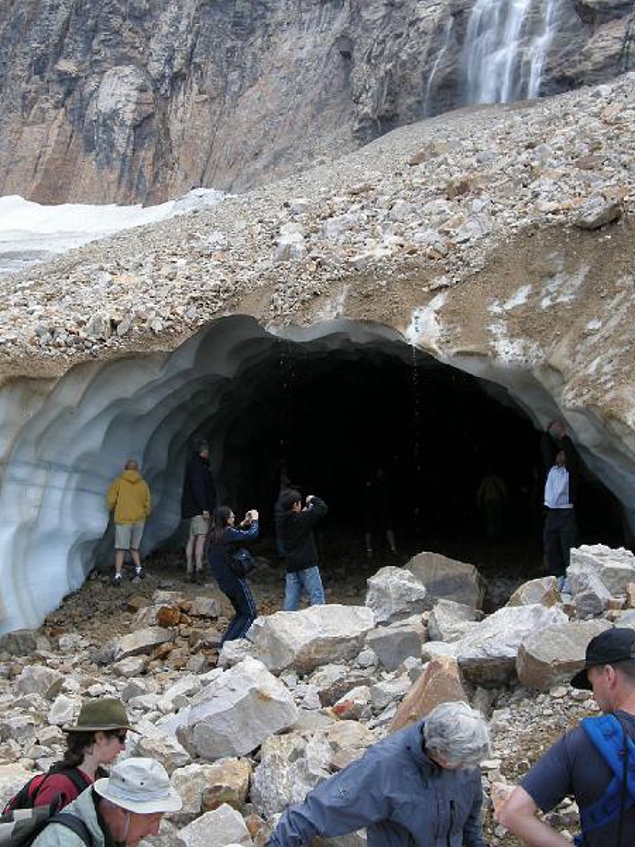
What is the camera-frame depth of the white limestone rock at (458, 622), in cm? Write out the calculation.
Edge pixels: (428, 614), (483, 614)
Physical span across the line of sight ~ 36.5 cm
Span in the image = 483 - 428 = 55 px
Focal length ~ 1060 px
Distance = focal length * physical span / span in the image = 1060 * 36.5 / 55 = 703.5 cm
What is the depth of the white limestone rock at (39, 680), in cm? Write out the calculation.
Edge pixels: (15, 682), (63, 682)
Physical span across the line of sight ~ 36.7 cm
Span in the image = 63 - 15 = 48 px
Distance = focal length * physical span / span in the image = 1060 * 36.7 / 48 = 810.5 cm
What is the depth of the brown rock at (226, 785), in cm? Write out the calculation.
Edge pixels: (235, 758), (235, 808)
Physical span across the line of sight ~ 24.1 cm
Span in the image = 808 - 758 = 50 px
Distance = focal length * physical span / span in the image = 1060 * 24.1 / 50 = 510.9 cm
